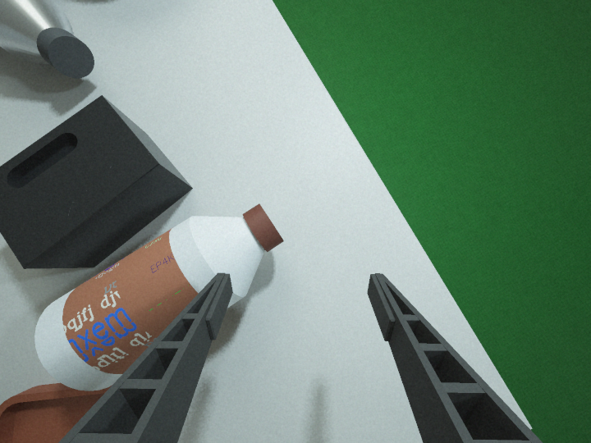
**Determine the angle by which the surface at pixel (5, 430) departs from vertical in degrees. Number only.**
0

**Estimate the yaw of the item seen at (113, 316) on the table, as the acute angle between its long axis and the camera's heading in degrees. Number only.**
60

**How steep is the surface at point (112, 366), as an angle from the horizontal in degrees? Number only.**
48

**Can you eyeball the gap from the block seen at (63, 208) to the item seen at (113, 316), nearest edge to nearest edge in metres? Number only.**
0.02

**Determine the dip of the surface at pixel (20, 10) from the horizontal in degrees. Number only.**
25

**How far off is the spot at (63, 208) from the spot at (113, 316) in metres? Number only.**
0.08

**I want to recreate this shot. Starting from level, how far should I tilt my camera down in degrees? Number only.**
79

